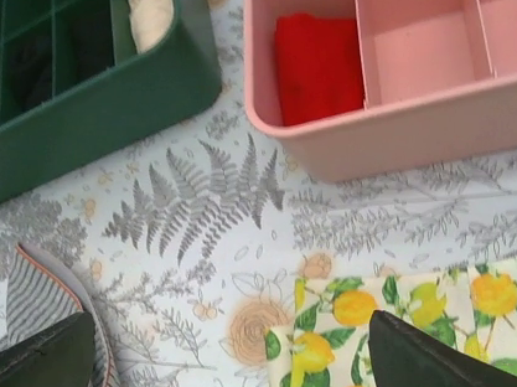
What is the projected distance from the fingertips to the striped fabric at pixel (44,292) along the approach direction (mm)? 148 mm
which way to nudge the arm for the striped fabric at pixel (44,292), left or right Left
